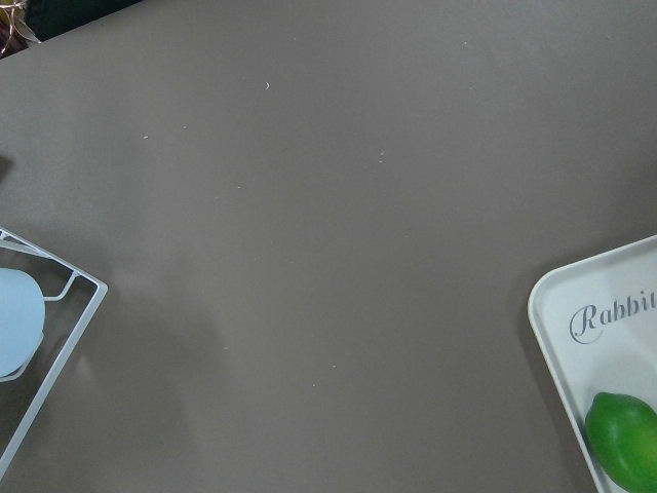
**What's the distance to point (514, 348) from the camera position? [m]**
It's 0.380 meters away.

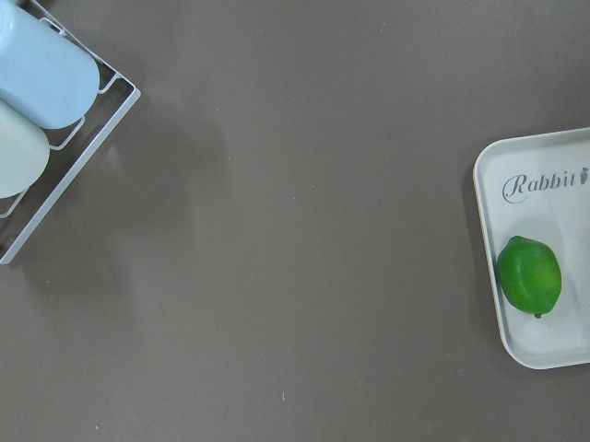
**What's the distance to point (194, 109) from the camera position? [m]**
It's 0.449 meters away.

